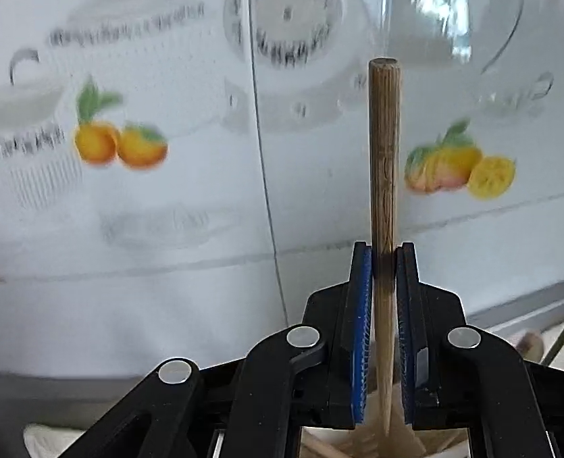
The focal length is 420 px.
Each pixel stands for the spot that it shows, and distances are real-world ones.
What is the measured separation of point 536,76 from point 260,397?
0.305 m

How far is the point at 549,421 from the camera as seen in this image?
0.060 metres

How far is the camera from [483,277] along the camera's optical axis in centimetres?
34.1

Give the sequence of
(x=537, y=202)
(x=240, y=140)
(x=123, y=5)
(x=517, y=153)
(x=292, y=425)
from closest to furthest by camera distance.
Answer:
(x=292, y=425)
(x=123, y=5)
(x=240, y=140)
(x=517, y=153)
(x=537, y=202)

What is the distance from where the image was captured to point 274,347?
0.084 metres

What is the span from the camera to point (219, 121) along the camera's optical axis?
0.823 feet

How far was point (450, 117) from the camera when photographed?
26.5 centimetres

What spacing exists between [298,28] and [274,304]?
0.656ft

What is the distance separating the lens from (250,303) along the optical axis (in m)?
0.318

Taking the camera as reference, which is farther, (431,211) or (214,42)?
(431,211)

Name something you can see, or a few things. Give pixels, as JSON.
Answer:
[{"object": "wooden chopstick", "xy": [385, 159]}]

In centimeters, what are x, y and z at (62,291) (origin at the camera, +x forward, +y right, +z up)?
(29.8, -17.7, -5.6)

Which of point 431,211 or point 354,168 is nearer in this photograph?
point 354,168

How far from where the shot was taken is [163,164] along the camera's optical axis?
260mm

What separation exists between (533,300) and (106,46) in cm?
42.3

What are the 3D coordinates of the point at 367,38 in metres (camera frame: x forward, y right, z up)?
(0.235, 0.050, 0.117)

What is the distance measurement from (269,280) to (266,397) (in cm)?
24.0

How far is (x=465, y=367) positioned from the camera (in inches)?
2.84
